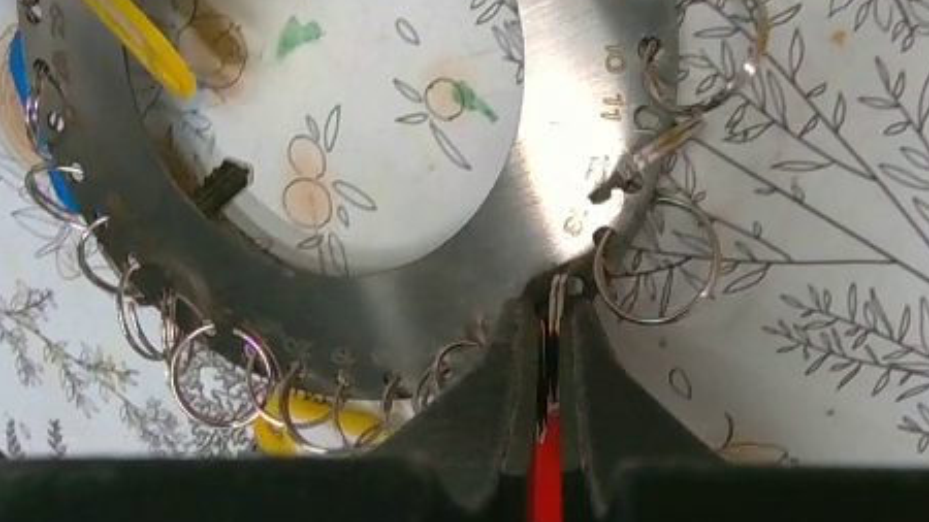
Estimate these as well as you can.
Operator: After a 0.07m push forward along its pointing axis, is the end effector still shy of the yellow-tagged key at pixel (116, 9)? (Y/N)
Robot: N
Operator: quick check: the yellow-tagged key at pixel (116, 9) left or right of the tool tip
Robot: To grasp the yellow-tagged key at pixel (116, 9), the jaws have to slide left.
